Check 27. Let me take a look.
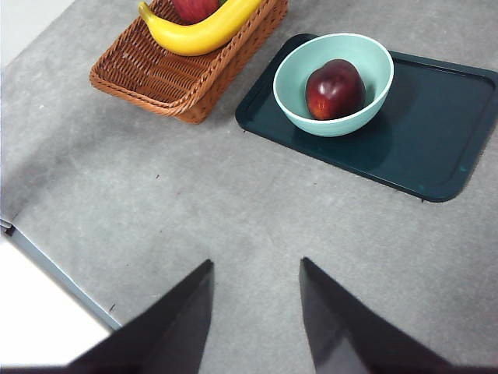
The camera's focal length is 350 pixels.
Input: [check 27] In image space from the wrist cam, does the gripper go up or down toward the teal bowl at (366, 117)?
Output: up
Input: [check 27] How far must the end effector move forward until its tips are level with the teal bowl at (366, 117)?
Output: ~23.5 cm
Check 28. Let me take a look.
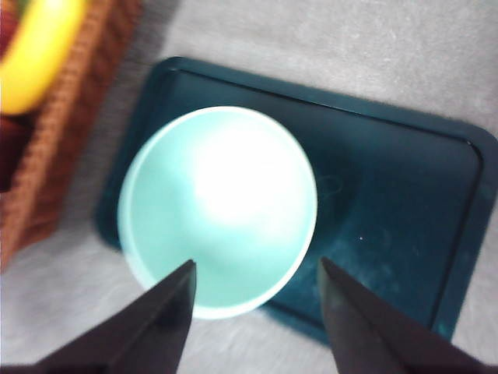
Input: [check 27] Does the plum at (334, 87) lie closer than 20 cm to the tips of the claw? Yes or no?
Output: no
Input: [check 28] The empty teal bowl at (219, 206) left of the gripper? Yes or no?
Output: yes
